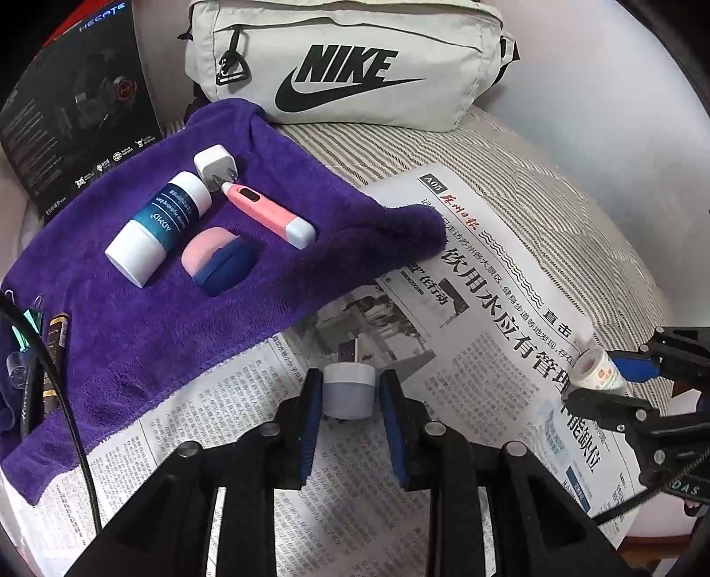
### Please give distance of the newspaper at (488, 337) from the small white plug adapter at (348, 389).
8.7 cm

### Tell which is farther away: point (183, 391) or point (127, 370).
point (183, 391)

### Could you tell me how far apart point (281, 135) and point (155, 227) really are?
11.2 cm

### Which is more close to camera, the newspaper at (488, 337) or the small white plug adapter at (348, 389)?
the small white plug adapter

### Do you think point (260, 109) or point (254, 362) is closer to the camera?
point (254, 362)

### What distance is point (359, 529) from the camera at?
9.3 cm

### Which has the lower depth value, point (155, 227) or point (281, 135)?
point (155, 227)

